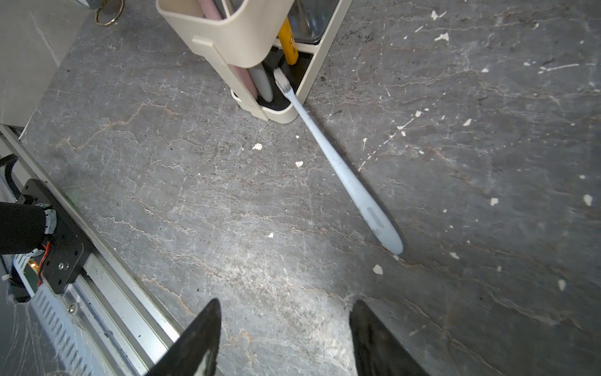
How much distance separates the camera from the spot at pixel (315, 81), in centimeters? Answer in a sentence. The camera is 22.2 centimeters from the spot at pixel (315, 81).
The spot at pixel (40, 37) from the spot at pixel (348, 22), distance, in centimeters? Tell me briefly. Straight line: 61.0 centimeters.
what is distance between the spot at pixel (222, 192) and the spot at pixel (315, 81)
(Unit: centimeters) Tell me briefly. Somewhere around 14.9 centimeters.
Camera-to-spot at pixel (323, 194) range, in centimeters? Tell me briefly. 19.8 centimeters, roughly.
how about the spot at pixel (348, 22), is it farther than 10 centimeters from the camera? Yep.
